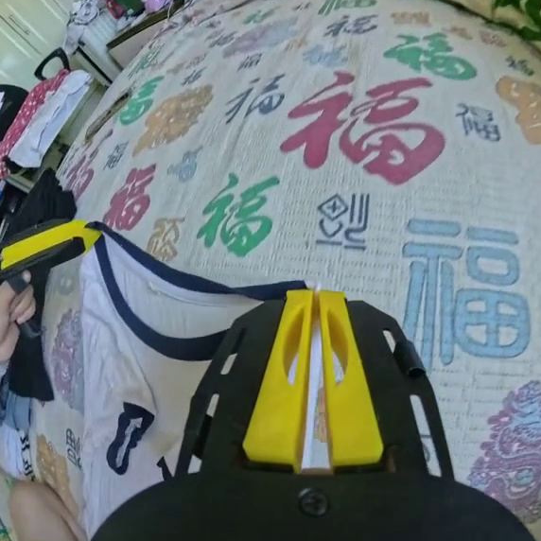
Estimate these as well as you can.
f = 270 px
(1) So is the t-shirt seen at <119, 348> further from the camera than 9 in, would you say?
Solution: Yes.
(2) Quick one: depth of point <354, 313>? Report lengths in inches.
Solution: 3.8 in.
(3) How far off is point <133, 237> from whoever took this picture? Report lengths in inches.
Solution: 15.1 in.
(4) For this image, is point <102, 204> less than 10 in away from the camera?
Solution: No.
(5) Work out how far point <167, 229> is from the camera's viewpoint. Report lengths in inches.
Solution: 14.0 in.
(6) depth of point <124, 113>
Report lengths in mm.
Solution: 568 mm.
